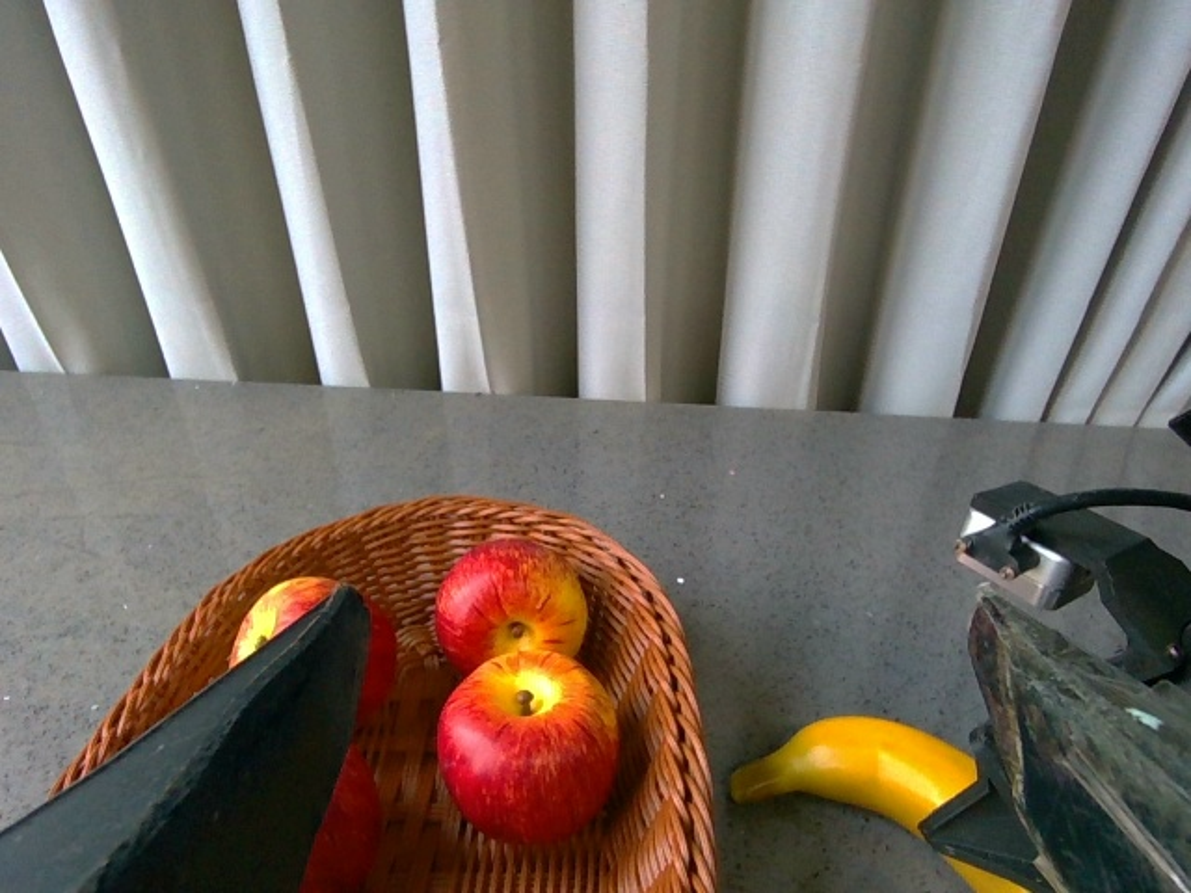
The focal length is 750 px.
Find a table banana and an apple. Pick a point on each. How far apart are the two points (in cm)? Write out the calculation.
Table banana: at (875, 763), depth ~ 32.8 cm
Apple: at (527, 726), depth ~ 27.3 cm
Offset across the image ~ 15.4 cm
Depth offset = 32.8 - 27.3 = 5.5 cm
Total distance = sqrt(offset across the image**2 + depth offset**2) = sqrt(15.4**2 + 5.5**2) = 16.4 cm
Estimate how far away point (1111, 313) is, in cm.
59.3
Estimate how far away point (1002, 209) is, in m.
0.556
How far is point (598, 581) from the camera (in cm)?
38.7
